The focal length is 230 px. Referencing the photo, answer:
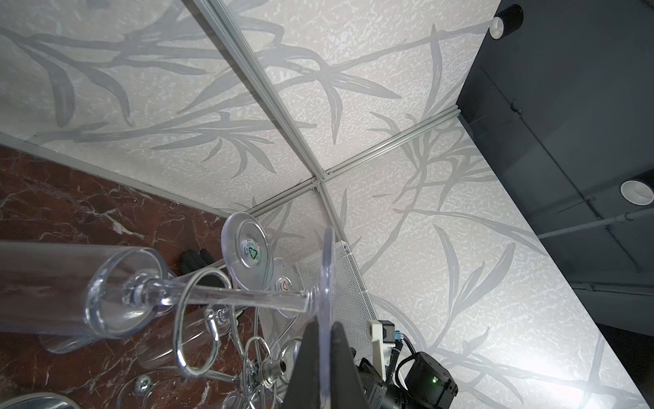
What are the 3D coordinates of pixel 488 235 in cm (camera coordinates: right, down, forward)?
(54.0, 9.9, 76.2)

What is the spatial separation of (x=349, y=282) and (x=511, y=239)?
1.777ft

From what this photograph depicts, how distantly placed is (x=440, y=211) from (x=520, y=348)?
432 millimetres

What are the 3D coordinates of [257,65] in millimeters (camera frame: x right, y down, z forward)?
(-120, -226, 402)

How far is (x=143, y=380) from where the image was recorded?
0.400m

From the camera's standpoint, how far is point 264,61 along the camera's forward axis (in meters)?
0.445

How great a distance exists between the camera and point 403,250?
2.671ft

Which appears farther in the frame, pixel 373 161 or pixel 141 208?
pixel 373 161

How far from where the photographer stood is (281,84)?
505 millimetres

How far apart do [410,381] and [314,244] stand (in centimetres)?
54.0

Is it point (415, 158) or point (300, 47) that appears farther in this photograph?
point (415, 158)

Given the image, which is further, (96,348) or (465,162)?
(465,162)

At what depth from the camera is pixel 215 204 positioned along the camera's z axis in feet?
2.701

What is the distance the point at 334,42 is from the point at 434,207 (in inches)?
23.83

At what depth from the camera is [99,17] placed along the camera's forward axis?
30.5 centimetres

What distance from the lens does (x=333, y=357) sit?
72mm

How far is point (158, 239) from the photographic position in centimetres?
54.2

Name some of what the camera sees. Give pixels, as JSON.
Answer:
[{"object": "wine glass", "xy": [219, 291]}]
